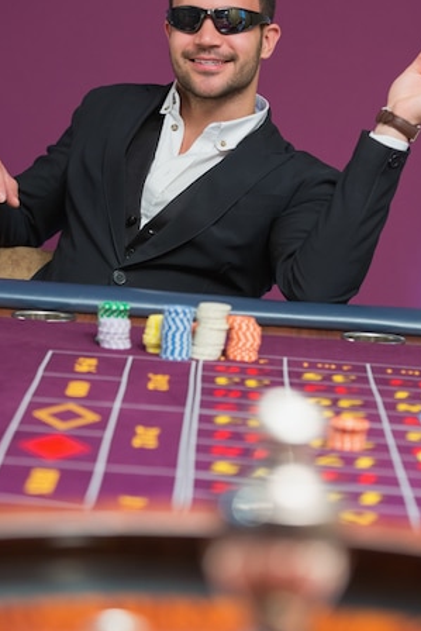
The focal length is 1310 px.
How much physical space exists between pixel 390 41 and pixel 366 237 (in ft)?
7.63

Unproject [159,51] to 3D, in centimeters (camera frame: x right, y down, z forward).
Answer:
(-18, -94, 464)

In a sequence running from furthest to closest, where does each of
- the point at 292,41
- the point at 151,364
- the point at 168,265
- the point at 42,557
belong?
1. the point at 292,41
2. the point at 168,265
3. the point at 151,364
4. the point at 42,557

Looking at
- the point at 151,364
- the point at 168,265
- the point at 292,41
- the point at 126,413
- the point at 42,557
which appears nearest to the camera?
the point at 42,557

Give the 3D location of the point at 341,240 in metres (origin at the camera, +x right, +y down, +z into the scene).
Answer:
(0.25, -0.14, 2.49)

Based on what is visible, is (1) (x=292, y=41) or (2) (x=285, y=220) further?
(1) (x=292, y=41)

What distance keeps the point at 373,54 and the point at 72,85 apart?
1.09 metres

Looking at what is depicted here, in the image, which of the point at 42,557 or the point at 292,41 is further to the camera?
the point at 292,41

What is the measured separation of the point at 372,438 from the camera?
4.64 feet

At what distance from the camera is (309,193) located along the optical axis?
2735 mm

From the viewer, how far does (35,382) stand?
1.57 meters

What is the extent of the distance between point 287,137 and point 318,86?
212 millimetres

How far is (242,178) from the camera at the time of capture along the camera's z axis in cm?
274

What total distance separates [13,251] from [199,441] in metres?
1.53

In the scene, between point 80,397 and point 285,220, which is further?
point 285,220

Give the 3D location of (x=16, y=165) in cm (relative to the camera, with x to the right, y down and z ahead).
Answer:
(-70, -54, 469)

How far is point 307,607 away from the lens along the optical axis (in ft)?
1.80

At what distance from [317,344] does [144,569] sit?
1131 mm

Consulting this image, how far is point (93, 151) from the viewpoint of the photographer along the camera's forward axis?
286 centimetres

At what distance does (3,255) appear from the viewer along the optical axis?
2.77 meters

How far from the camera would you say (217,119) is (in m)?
2.84

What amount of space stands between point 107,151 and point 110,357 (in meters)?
1.18

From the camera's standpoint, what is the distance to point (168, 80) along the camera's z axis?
4.66 m
